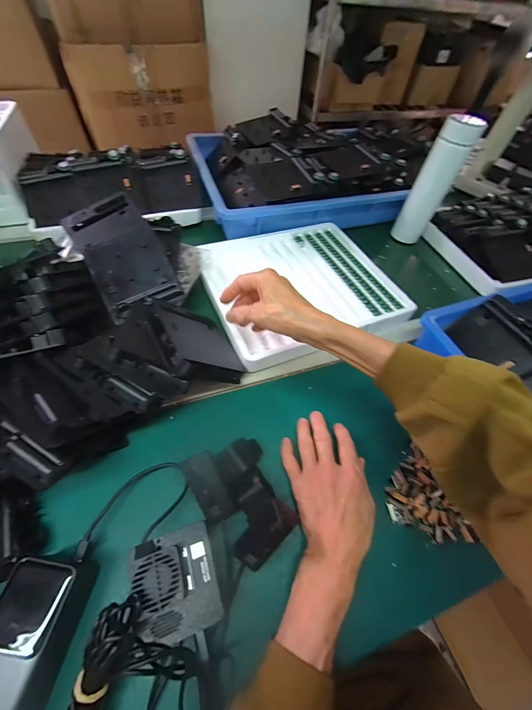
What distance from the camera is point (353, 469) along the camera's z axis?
302 millimetres

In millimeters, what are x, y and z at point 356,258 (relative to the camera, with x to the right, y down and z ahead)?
(184, -196, 563)

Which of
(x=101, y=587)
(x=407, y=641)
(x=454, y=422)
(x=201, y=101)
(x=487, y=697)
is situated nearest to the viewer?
(x=454, y=422)

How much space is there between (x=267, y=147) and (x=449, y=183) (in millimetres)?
404

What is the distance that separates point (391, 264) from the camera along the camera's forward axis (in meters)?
0.660

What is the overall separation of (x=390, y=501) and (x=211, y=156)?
0.848 metres

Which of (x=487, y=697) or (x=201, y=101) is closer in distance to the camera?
(x=487, y=697)

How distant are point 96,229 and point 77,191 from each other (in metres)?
0.195

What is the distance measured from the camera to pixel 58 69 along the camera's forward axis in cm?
137.5

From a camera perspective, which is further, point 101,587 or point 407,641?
point 407,641

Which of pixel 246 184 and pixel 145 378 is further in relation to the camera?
pixel 246 184

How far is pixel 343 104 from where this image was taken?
1.687 meters

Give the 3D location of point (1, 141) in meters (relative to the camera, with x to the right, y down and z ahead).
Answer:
(-0.507, -0.410, 0.528)

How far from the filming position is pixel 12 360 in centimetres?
28.2

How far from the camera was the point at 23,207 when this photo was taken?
553 mm

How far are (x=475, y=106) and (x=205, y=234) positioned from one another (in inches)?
43.73

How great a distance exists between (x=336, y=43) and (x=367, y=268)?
1903mm

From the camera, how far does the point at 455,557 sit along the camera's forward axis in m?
0.293

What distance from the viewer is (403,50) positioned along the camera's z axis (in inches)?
61.67

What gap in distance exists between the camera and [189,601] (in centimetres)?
23.4

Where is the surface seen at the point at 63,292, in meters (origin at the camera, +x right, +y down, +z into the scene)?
(-0.259, -0.080, 0.353)

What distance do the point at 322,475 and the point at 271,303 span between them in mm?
194

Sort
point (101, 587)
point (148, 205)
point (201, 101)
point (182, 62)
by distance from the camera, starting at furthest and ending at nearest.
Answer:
point (201, 101) > point (182, 62) > point (148, 205) > point (101, 587)
